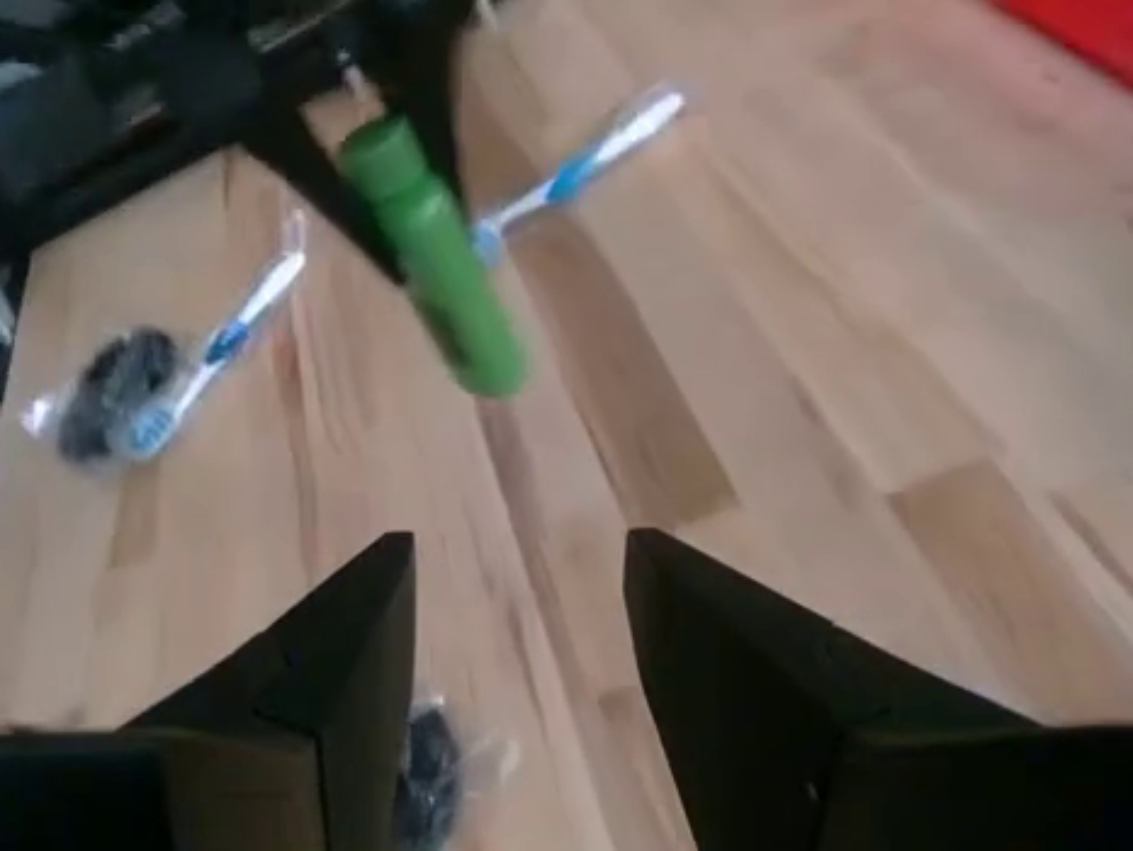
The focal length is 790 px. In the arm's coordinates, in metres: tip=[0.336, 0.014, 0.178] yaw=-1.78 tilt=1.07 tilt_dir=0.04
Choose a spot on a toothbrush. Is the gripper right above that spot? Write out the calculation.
Toothbrush: at (154, 424)
Spot straight below the gripper: (737, 815)
Offset right in the image ≈ -0.266 m
Offset up in the image ≈ 0.214 m
Image right, in the arm's axes = (cos(yaw), sin(yaw)) = (cos(-1.78), sin(-1.78)) = (-0.208, -0.978)
Image up, in the arm's axes = (-sin(yaw), cos(yaw)) = (0.978, -0.208)
Move = offset right × image right + offset up × image up = -0.266 × (-0.208, -0.978) + 0.214 × (0.978, -0.208) = (0.265, 0.216) m
Target = tip + move = (0.336, 0.014) + (0.265, 0.216) = (0.601, 0.230) m
Length of the move = √(0.265² + 0.216²) = 0.342 m
Lined up (within 0.02 m)? 0.342 ≥ 0.02, so no
